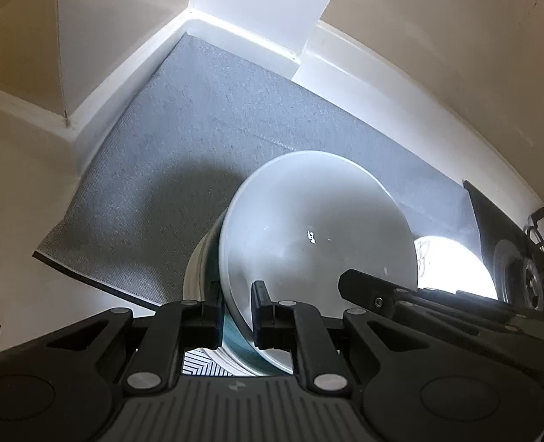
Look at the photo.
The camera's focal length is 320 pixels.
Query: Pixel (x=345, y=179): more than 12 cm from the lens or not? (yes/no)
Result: Yes.
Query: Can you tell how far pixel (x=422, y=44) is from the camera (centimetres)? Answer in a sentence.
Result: In camera coordinates, pixel (x=422, y=44) has a depth of 41.1 cm.
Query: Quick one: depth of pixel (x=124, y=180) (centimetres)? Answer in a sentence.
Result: Relative to the camera, pixel (x=124, y=180) sits at a depth of 24.5 cm.
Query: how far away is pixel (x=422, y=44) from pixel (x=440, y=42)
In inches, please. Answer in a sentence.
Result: The estimated distance from pixel (x=422, y=44) to pixel (x=440, y=42) is 1.2 in.
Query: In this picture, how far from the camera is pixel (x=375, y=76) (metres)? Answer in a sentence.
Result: The z-distance from the camera to pixel (x=375, y=76) is 0.470 m.
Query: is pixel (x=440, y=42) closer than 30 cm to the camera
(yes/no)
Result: No.
